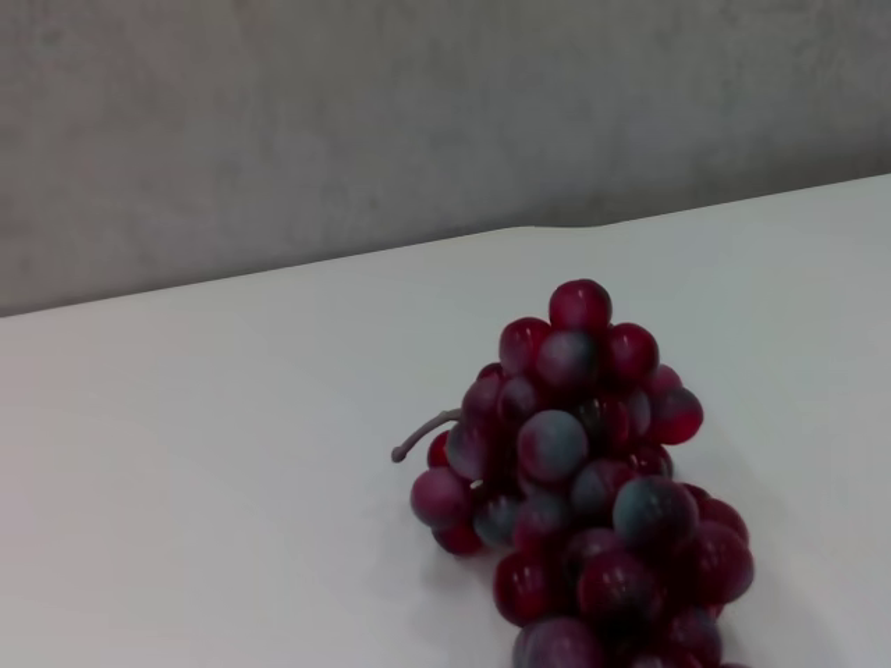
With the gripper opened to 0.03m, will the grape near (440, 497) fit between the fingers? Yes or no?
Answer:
yes
